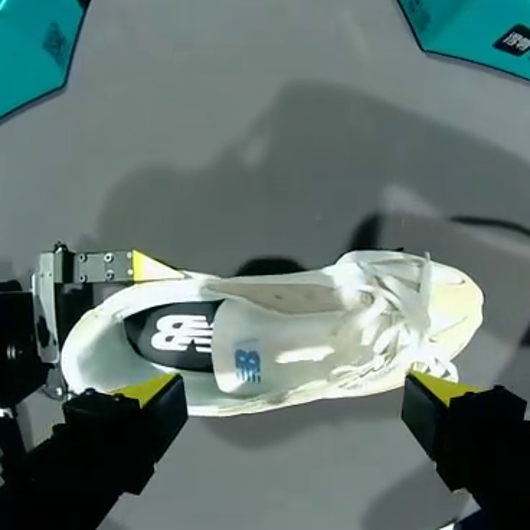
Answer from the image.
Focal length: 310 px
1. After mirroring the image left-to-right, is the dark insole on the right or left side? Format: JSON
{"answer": "right"}
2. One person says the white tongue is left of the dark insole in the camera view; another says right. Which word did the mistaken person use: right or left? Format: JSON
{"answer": "left"}
